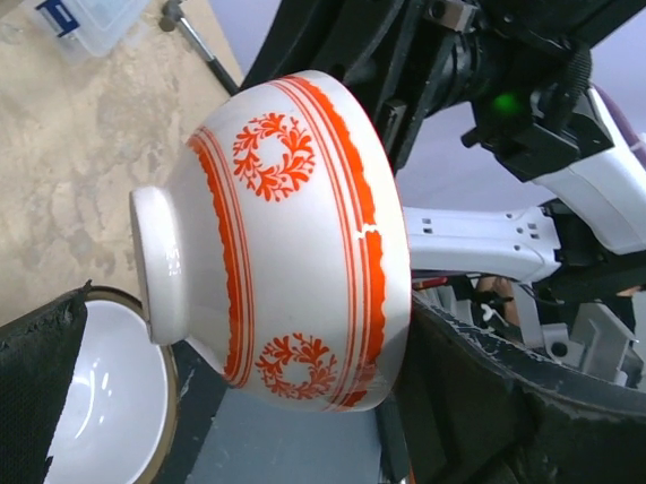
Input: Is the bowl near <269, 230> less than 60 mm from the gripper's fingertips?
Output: Yes
